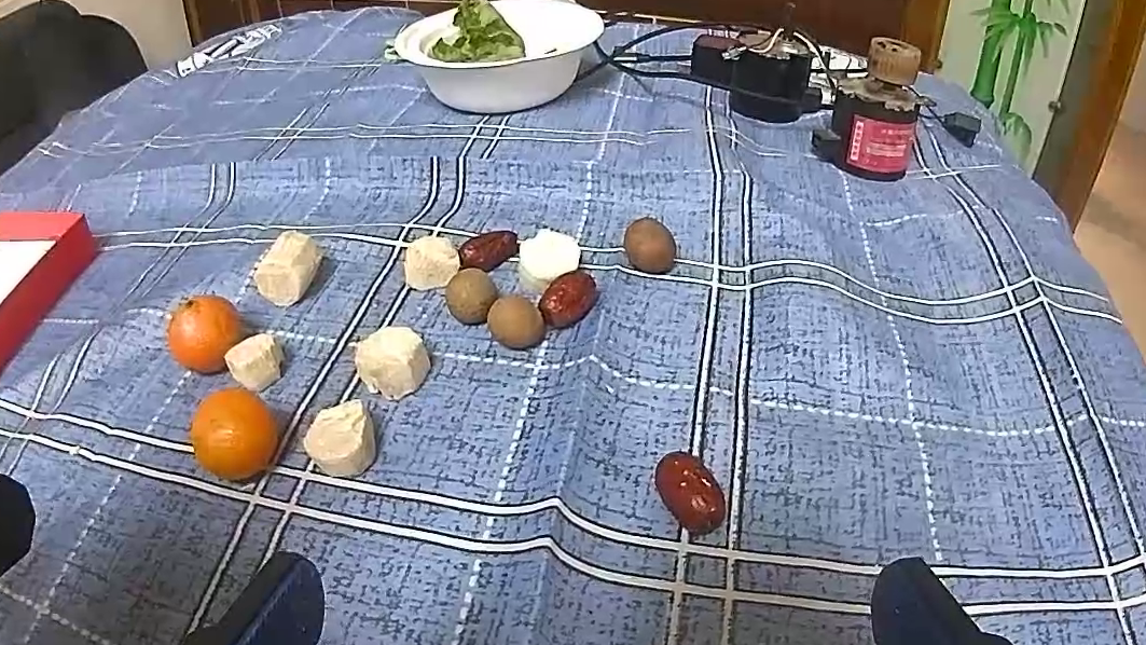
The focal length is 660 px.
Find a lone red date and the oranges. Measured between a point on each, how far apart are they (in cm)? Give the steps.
Lone red date: at (689, 492), depth ≈ 20.4 cm
Oranges: at (234, 433), depth ≈ 20.4 cm
Offset across the image ≈ 15.5 cm
Depth offset = 20.4 - 20.4 = 0.0 cm
Total distance = sqrt(offset across the image^2 + depth offset^2) = sqrt(15.5^2 + 0.0^2) = 15.5 cm
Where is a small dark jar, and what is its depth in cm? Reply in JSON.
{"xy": [878, 128], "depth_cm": 36.7}
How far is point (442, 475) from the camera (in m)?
0.222
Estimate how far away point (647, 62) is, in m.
0.513
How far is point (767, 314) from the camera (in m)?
0.282
